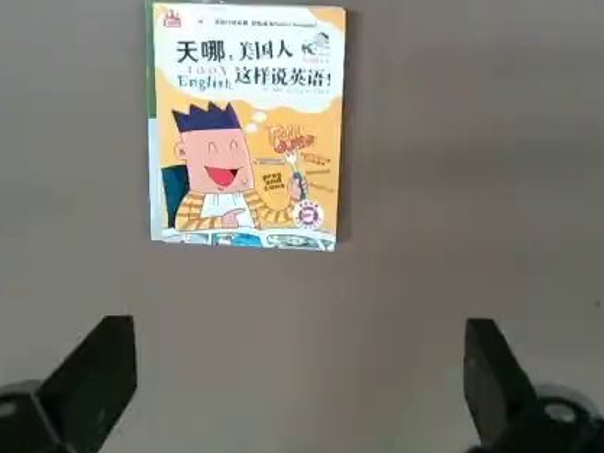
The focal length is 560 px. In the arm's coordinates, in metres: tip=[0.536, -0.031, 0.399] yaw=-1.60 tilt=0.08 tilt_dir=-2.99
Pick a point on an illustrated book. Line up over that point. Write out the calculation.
Illustrated book: pixel (248, 136)
Where the gripper would land: (324, 113)
Offset right in the picture ≈ -0.072 m
Offset up in the picture ≈ -0.022 m
Picture right, in the arm's axes = (cos(yaw), sin(yaw)) = (cos(-1.60), sin(-1.60)) = (-0.029, -1.000)
Picture up, in the arm's axes = (-sin(yaw), cos(yaw)) = (1.000, -0.029)
Move = offset right × picture right + offset up × picture up = -0.072 × (-0.029, -1.000) + (-0.022) × (1.000, -0.029) = (-0.020, 0.073) m
New position = tip + move = (0.536, -0.031) + (-0.020, 0.073) = (0.516, 0.042) m
Length of the move = √((-0.020)² + 0.073²) = 0.076 m
Lined up before the move (within 0.02 m)? 0.076 ≥ 0.02, so no
